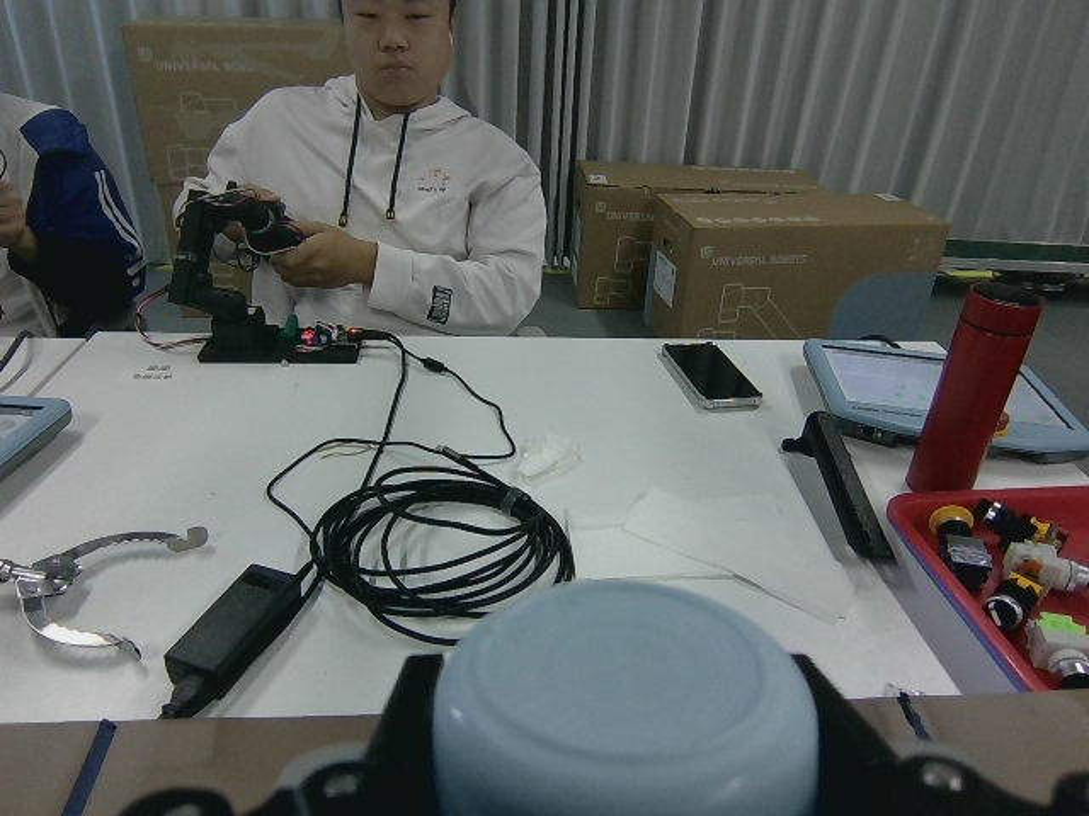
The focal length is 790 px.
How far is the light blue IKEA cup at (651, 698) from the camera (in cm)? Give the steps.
Actual size ≈ 5.6 cm
Opposite edges: (436, 698), (810, 698)
Size in pixels = 810 - 436 = 374 px
Distance = focal length × actual size / size in pixels = 790 × 5.6 / 374 = 11.8 cm
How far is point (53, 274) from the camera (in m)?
1.27
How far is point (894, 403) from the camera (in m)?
0.92
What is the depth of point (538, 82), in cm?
300.5
